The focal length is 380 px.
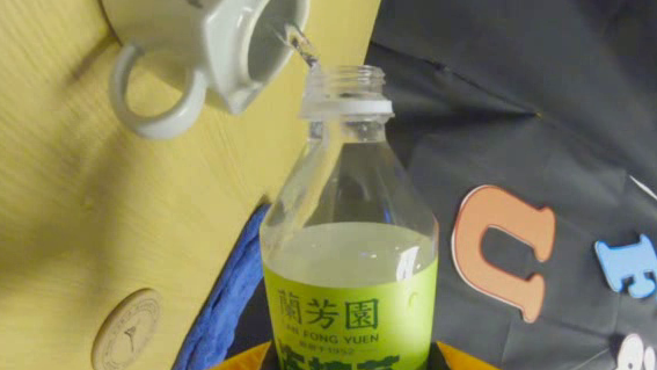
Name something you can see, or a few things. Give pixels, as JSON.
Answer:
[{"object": "water bottle", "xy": [350, 281]}, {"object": "teapot", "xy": [213, 20]}, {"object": "coaster", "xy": [126, 331]}]

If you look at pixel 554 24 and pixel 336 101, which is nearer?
pixel 336 101

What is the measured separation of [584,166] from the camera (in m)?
0.931

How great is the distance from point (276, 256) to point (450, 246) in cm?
71.7

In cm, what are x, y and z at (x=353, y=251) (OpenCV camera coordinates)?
(0.7, 2.0, 9.9)

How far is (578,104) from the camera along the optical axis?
2.635 ft

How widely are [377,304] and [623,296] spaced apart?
1.189 m

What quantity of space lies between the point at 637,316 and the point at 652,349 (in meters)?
0.173

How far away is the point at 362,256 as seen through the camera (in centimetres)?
9.8

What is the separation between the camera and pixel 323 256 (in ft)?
0.327

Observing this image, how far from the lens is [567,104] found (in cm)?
81.6

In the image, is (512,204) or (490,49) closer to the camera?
(490,49)

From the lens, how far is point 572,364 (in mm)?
661

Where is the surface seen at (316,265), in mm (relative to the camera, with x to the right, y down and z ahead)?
(-3, 25, 100)

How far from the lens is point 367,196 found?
0.343ft

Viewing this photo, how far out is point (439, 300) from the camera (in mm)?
685

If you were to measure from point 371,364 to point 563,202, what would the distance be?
1.059 m

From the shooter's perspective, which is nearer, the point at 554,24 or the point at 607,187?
the point at 554,24
